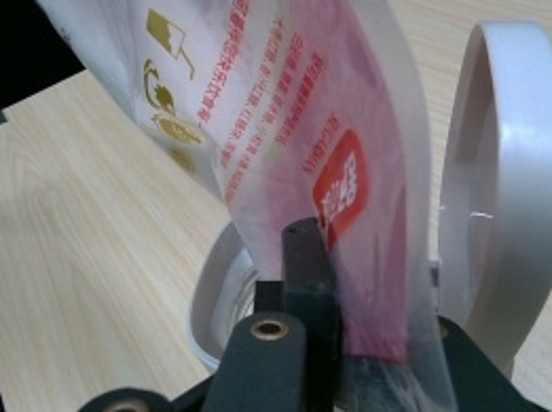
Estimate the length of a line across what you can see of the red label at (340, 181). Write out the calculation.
Real span ≈ 1.8 cm
Endpoints: (340, 140), (340, 235)
Span in the image = 235 − 140 = 95 px
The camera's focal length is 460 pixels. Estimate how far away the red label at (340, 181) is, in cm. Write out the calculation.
Distance from the camera = focal length × real span ÷ span in the image = 460 × 1.8 ÷ 95 = 8.7 cm
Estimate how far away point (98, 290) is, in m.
0.311
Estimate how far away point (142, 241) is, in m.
0.335
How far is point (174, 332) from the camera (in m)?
0.277
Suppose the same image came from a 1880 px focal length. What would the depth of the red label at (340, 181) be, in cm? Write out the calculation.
Distance from the camera = focal length × real span ÷ span in the image = 1880 × 1.8 ÷ 95 = 35.6 cm
